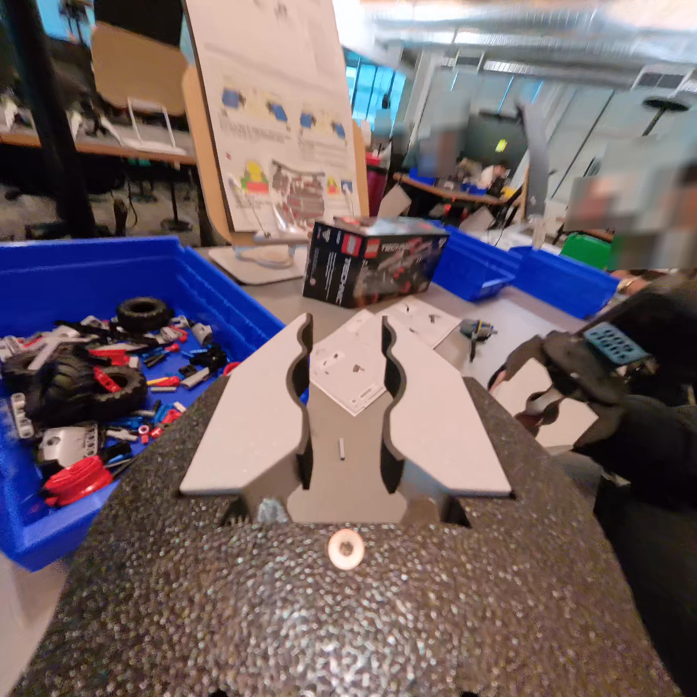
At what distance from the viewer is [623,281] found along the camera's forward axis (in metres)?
1.018

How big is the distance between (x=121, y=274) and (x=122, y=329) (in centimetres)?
6.9

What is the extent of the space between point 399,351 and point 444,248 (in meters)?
0.620

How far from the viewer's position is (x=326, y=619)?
0.139 ft

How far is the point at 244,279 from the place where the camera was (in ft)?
1.803

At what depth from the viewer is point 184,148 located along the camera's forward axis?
1.446 m

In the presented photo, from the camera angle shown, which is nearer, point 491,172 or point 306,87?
point 306,87

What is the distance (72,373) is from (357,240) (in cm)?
39.5

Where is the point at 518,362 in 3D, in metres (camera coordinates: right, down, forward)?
(0.144, 0.012, 0.247)

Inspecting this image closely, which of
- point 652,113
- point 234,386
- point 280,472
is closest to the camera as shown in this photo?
point 280,472

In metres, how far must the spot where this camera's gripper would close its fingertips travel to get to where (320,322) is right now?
0.348

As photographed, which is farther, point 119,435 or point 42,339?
point 42,339

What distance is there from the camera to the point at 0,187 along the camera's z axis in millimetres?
2138

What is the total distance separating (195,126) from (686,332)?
0.559 meters

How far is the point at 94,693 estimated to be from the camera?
0.119 feet

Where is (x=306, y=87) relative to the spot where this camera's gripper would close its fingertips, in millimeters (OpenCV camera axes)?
(-72, -430, 345)

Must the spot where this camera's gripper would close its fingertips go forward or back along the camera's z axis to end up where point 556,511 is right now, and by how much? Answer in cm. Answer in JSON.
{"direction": "back", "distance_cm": 9.3}

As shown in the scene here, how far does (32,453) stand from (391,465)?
1.015 ft

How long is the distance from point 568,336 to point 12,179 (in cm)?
204.9

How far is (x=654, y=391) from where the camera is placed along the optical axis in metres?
1.048

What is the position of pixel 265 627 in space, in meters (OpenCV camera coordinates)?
(-0.012, 0.040, 0.042)

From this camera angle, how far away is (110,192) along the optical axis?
1.404 m

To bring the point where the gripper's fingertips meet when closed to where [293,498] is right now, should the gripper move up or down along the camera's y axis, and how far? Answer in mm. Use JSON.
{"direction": "down", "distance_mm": 147}

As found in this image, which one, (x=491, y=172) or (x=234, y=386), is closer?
(x=234, y=386)

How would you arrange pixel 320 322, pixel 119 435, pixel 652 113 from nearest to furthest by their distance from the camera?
pixel 119 435, pixel 320 322, pixel 652 113

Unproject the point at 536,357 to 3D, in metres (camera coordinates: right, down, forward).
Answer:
(0.163, 0.007, 0.254)

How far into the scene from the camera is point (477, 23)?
4746mm
